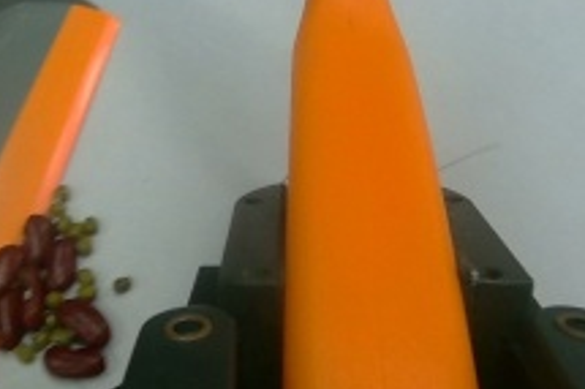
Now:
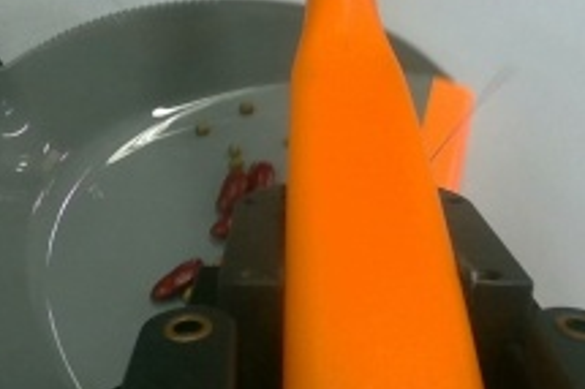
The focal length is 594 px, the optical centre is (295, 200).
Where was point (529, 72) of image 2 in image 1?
out of view
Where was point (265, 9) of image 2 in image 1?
out of view
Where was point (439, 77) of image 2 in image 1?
[75, 3]
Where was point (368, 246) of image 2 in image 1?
moved
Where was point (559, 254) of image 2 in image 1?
[168, 188]
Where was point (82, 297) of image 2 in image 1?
out of view
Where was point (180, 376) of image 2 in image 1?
on the gripper
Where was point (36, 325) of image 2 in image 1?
out of view
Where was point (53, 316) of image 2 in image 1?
out of view
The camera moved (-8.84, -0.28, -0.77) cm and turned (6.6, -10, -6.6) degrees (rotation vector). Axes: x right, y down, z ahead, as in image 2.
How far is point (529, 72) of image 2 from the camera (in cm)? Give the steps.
In image 1: out of view, so can't triangulate
Depth by eye ≈ 23.8 cm
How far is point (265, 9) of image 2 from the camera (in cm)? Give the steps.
In image 1: out of view, so can't triangulate
Depth by eye ≈ 22.4 cm
